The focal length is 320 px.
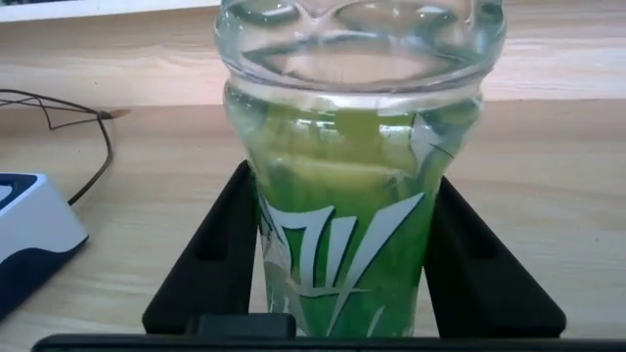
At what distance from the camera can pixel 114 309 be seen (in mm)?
221

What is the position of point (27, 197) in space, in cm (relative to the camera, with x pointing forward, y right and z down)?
(22.7, -20.2, 1.6)

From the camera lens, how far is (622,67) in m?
0.400

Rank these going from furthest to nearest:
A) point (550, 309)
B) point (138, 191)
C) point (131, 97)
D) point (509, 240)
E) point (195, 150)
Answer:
point (131, 97), point (195, 150), point (138, 191), point (509, 240), point (550, 309)

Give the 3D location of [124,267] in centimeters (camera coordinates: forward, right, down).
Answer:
(25.3, -14.8, 7.3)

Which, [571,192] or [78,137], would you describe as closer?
[571,192]

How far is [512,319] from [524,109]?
44.7 cm

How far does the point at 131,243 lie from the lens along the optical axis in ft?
0.903

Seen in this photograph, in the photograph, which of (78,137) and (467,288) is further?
(78,137)

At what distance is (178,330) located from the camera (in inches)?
2.48

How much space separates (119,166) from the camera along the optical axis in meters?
0.393

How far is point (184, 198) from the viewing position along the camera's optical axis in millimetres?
324

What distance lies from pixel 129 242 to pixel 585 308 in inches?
13.22

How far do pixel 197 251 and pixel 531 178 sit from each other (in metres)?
0.324

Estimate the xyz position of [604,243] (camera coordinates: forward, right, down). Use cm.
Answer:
(23.1, 21.4, 5.0)

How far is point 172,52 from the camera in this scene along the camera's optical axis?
1.700ft

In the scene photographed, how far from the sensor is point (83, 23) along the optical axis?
0.514m

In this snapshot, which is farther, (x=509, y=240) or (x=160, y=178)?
(x=160, y=178)

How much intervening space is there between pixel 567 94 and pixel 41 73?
85.7 cm

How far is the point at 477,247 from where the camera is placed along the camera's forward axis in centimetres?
8.4

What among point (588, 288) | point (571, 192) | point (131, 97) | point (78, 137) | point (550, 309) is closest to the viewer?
point (550, 309)

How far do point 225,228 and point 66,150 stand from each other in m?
0.483

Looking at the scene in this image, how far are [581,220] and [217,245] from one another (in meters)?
0.292
